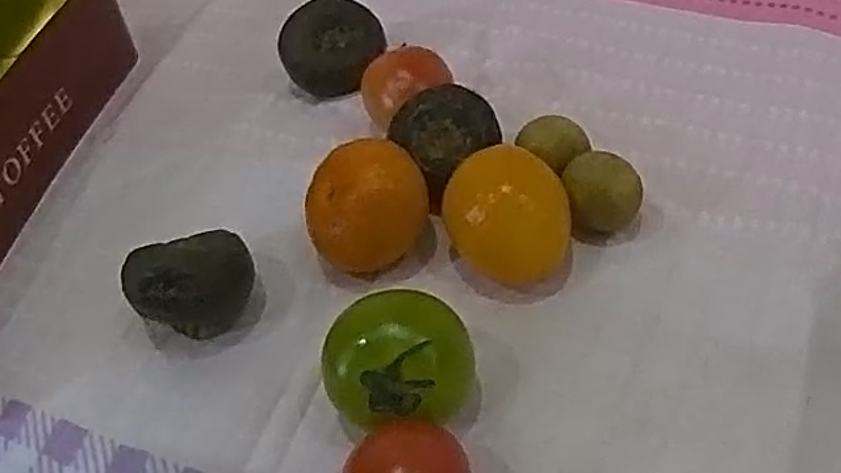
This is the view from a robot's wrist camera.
> After rotating the photo 90 degrees clockwise, is the dark wrinkled fruit at <191, 283> lower or higher than the green tomato at <394, 354>?
higher
> If the image were spun a whole turn in its own plane, would the green tomato at <394, 354> lie to the right or left of the dark wrinkled fruit at <191, 283>?
right
